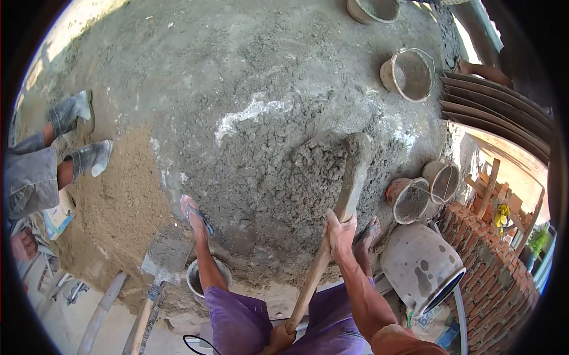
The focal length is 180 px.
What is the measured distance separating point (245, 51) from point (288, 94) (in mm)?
249

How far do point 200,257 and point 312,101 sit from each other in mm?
769

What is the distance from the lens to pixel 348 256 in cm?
40.3

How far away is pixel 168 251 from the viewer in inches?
30.53

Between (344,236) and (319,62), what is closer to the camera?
(344,236)

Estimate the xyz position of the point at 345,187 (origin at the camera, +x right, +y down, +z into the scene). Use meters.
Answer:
(0.163, 0.010, 0.461)

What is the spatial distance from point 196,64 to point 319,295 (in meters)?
1.055

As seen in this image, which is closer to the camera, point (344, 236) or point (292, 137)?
point (344, 236)

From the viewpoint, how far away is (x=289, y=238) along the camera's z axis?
89.3 cm

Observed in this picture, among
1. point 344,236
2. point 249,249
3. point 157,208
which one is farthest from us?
point 249,249

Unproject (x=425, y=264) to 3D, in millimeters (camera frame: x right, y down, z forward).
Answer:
(643, 370, 581)

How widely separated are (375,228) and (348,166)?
59.2cm

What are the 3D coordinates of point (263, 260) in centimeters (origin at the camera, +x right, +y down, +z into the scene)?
(-11.3, 44.3, 97.5)

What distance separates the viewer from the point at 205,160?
0.661 metres

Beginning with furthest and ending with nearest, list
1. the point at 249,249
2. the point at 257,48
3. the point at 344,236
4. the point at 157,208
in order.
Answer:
the point at 249,249
the point at 157,208
the point at 257,48
the point at 344,236

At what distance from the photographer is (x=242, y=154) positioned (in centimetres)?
66.1

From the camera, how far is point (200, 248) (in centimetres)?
70.1

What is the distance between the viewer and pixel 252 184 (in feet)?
2.325

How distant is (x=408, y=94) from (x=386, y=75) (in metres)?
0.162

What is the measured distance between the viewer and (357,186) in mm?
441

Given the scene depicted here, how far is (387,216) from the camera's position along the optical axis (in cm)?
89.4

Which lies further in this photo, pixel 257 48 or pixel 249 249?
pixel 249 249

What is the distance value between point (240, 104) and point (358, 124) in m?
0.489
